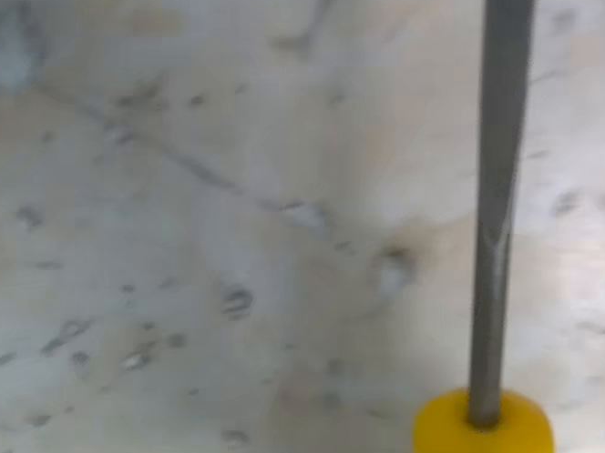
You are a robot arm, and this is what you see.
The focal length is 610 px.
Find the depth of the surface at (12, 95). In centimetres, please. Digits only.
10.0
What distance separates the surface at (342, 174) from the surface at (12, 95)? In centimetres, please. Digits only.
4.5
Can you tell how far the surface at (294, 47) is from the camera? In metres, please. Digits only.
0.090
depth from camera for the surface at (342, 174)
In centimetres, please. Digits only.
9.4
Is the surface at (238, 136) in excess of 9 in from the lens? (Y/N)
N
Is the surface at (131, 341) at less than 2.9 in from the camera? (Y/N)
N
